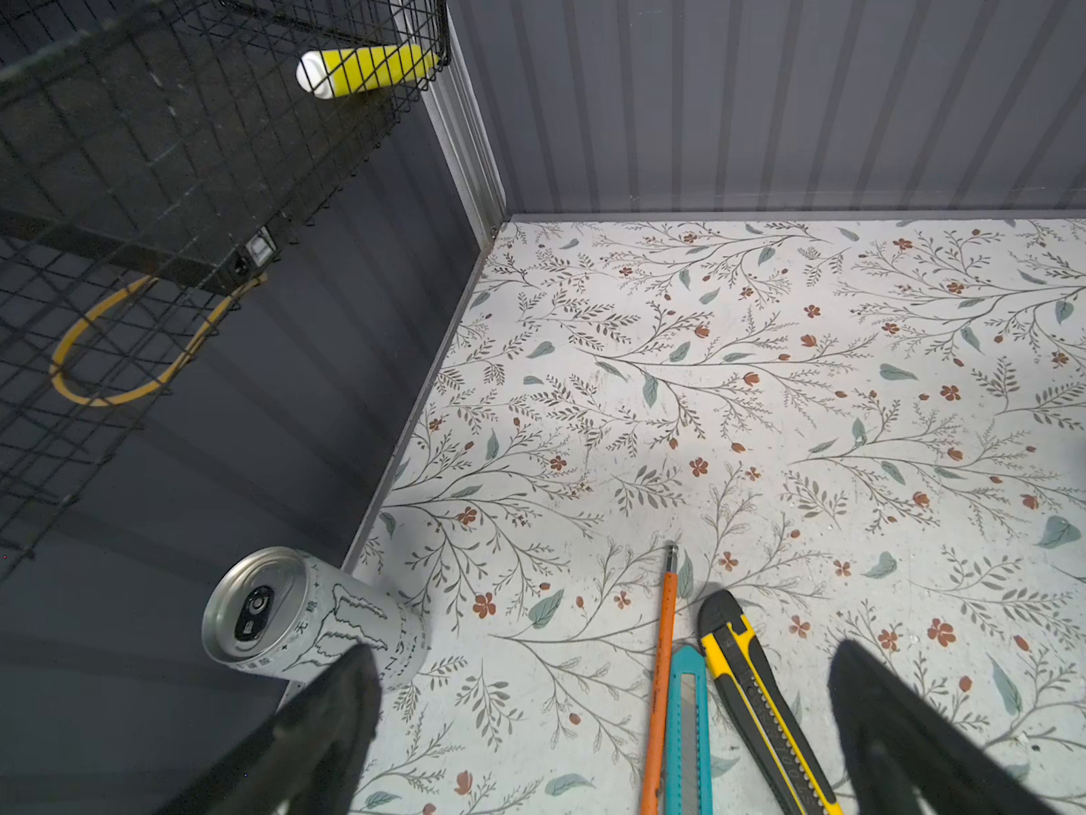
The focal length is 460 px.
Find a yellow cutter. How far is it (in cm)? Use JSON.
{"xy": [754, 697], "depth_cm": 29.7}
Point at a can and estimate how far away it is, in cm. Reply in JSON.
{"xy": [309, 618], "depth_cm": 23.4}
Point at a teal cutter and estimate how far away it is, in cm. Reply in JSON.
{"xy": [686, 734], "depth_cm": 29.8}
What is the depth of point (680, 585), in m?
0.35
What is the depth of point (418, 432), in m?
0.46
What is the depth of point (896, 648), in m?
0.31
